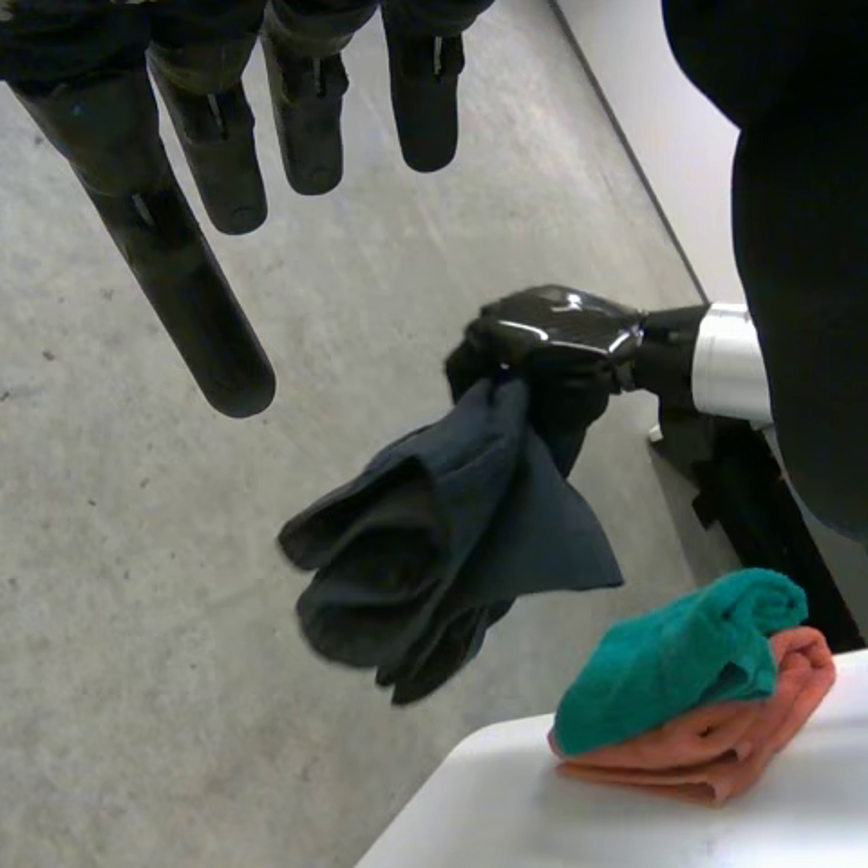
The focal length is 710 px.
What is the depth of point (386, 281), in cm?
115.6
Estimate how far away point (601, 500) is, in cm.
142.3
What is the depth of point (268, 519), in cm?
80.6
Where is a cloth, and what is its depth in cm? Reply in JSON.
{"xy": [693, 651], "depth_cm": 54.6}
